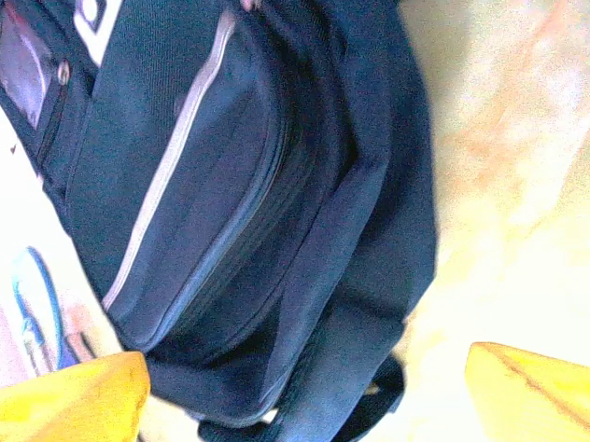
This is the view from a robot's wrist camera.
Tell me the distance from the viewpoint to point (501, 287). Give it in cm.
15.9 cm.

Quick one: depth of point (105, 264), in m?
0.261 m.

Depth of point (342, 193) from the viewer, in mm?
143 mm.

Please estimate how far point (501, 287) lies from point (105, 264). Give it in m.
0.250 m.

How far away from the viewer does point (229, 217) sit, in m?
0.162 m.

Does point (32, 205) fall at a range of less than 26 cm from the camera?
No.

